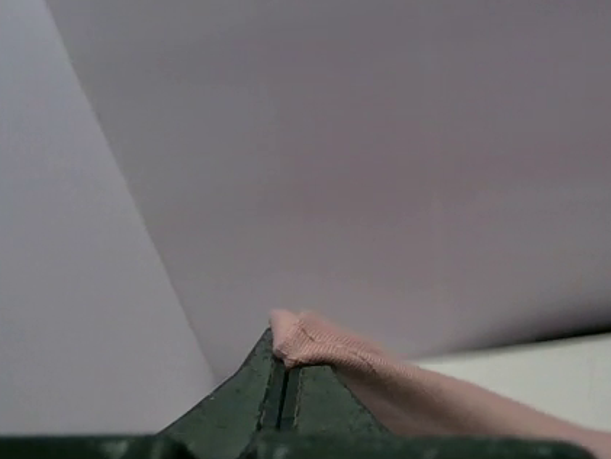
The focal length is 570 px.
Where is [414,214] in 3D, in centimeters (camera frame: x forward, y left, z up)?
(77.0, -14.7, 2.0)

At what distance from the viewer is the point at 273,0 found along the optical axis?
616 millimetres

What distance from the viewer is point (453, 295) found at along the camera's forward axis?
860mm

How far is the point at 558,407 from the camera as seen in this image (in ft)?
2.554

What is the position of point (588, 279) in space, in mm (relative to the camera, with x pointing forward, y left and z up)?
(853, -431, -76)

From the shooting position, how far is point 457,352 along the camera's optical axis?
0.916 m

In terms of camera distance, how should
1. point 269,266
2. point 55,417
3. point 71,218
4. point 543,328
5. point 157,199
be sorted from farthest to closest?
point 543,328 → point 269,266 → point 157,199 → point 71,218 → point 55,417

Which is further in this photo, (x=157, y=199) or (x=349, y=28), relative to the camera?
(x=157, y=199)

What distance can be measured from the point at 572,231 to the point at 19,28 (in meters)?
0.715

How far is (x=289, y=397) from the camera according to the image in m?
0.094

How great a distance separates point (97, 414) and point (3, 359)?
0.145 m

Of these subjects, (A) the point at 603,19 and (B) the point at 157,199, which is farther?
(B) the point at 157,199

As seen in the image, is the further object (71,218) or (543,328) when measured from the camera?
(543,328)

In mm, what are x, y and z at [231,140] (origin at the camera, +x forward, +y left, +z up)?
(697, 89, 106)

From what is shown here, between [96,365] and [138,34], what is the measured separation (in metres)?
0.350

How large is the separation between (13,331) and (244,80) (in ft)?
1.192

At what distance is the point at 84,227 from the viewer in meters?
0.599

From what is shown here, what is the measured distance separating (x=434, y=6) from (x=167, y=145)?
1.117 ft

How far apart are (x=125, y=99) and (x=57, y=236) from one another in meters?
0.198

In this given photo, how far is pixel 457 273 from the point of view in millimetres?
836

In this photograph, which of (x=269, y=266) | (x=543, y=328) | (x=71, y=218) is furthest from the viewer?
(x=543, y=328)

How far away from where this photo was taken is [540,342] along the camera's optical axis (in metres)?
0.930

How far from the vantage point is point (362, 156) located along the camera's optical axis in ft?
2.351
